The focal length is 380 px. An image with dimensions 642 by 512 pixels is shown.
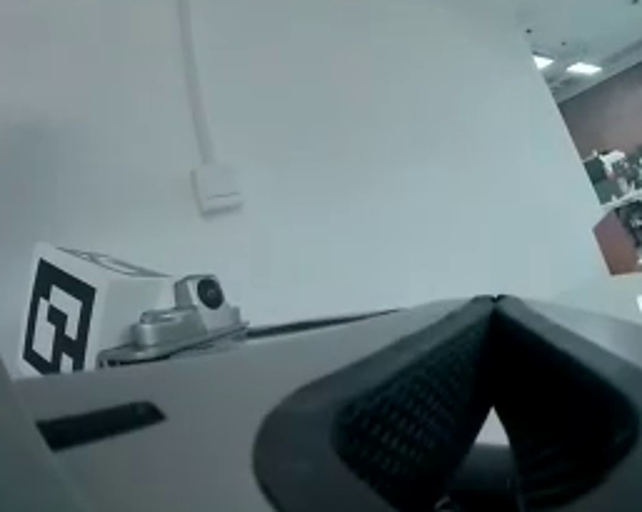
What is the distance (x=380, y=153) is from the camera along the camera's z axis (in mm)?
1056

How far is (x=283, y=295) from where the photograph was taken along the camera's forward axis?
85.8cm

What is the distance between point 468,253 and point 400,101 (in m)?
0.541

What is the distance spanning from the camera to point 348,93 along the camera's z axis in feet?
3.392

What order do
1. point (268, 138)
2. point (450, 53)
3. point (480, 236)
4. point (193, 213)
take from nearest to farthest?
point (193, 213)
point (268, 138)
point (480, 236)
point (450, 53)

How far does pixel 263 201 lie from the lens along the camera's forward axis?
87.0 cm

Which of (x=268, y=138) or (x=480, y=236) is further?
(x=480, y=236)

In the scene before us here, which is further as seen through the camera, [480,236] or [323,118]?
[480,236]

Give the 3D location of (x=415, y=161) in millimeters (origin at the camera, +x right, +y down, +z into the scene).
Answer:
(278, -282, 1121)

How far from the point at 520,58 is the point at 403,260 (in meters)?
1.548

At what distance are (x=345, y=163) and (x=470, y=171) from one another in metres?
0.523

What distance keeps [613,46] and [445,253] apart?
450.1 cm

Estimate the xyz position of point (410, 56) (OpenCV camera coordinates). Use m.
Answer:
(0.281, -0.702, 1.205)

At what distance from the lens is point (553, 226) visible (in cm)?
145.9

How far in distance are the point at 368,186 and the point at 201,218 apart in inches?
16.91

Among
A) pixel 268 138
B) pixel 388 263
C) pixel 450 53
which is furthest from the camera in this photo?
pixel 450 53

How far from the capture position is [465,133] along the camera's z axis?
4.188 ft

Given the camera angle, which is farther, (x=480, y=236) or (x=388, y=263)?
(x=480, y=236)

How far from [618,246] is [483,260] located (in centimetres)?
122.0

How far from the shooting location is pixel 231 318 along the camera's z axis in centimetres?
24.3

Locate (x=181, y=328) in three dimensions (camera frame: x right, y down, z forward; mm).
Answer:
(-72, 38, 215)

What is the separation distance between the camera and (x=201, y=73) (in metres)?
0.832

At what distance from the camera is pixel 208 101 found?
0.836 m
